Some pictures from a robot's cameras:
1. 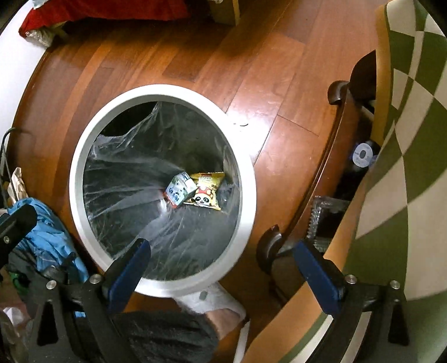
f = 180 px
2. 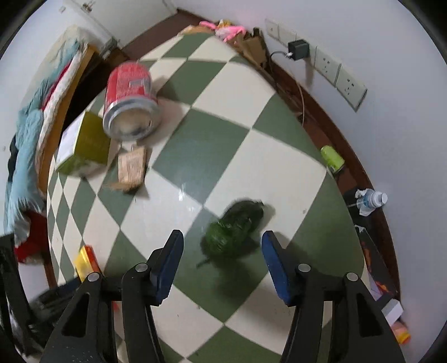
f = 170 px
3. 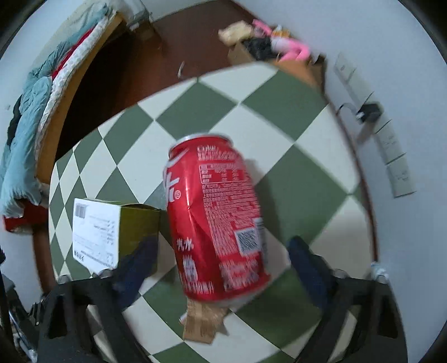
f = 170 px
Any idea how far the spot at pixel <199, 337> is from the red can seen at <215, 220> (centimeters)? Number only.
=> 13.2
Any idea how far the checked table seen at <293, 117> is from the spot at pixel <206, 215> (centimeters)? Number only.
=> 13.8
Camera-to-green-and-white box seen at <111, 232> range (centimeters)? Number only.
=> 11.8
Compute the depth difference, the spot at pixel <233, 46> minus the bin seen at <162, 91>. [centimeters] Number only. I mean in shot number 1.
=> 26.8
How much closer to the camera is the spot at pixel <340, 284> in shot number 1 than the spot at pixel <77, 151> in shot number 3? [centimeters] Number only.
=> 18.5
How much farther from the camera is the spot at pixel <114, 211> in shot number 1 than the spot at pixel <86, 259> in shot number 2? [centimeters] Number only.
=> 9.3
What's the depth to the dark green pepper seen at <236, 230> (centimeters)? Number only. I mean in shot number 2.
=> 11.8
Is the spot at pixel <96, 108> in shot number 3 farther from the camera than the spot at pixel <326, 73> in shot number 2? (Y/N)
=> Y
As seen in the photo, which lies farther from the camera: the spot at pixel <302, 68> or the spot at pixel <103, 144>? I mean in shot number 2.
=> spot at pixel <302, 68>
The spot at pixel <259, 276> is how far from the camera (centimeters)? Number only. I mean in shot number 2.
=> 12.0
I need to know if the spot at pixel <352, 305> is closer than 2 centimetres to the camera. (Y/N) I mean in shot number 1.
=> N
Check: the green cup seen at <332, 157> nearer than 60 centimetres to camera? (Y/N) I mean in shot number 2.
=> Y
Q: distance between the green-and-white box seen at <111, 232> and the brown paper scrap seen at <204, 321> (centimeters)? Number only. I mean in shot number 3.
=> 11.8
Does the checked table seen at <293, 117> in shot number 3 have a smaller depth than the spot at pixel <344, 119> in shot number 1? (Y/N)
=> Y
